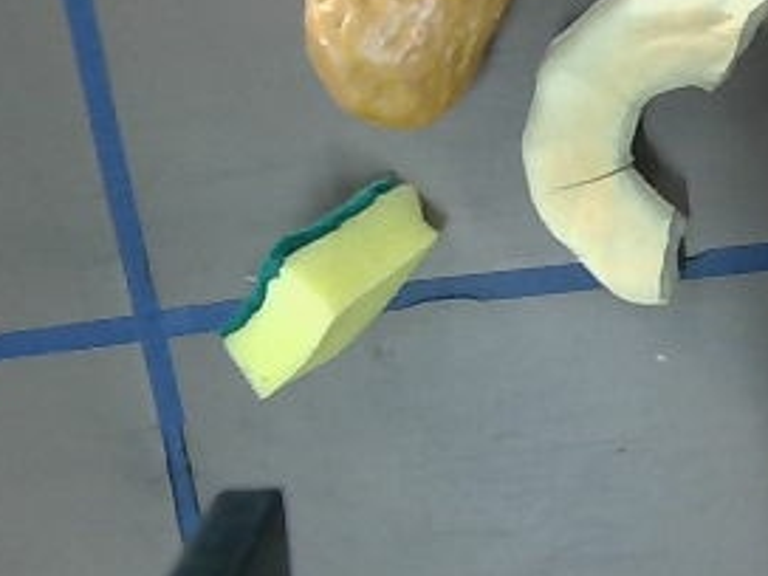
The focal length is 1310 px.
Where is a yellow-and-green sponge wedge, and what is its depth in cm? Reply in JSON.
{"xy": [337, 269], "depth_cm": 40.2}
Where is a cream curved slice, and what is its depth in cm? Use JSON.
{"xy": [670, 29], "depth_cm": 38.7}
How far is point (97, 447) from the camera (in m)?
0.47
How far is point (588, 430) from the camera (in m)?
0.45
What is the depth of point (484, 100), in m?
0.43
